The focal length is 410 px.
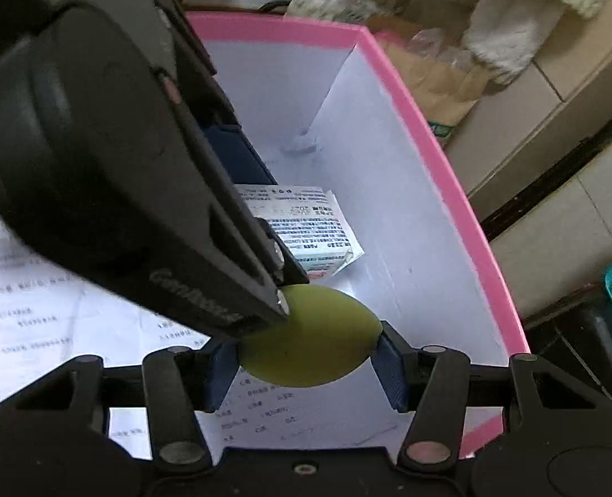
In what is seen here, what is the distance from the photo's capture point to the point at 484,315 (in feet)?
0.52

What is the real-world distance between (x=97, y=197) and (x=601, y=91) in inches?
41.44

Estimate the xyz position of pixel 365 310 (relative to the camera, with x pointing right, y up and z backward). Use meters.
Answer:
(0.020, -0.021, -0.138)

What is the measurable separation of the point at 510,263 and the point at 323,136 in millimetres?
820

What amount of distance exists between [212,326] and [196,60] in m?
0.10

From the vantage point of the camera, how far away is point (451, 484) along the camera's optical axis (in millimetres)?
49

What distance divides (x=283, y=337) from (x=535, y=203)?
88.6 cm

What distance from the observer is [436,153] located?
17.7 centimetres

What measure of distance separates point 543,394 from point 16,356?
225mm

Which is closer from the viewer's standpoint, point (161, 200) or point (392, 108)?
point (161, 200)

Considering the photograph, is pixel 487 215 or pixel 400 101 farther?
pixel 487 215

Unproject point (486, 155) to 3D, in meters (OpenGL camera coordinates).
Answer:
(0.488, 0.249, -1.038)

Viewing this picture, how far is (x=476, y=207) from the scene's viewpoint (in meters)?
1.16

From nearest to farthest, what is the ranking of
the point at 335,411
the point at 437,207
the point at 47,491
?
the point at 47,491 → the point at 437,207 → the point at 335,411

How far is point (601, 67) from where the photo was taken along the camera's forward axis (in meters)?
0.68

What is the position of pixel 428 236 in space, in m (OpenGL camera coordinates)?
(0.055, 0.005, -0.184)

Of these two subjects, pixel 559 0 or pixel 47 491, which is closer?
pixel 47 491

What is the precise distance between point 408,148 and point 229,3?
130.5cm

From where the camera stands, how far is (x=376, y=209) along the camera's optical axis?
0.705ft

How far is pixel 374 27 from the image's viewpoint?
2.880 ft

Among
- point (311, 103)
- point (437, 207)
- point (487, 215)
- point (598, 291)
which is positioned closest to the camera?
point (437, 207)

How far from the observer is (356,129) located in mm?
223

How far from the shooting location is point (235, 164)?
0.17 meters
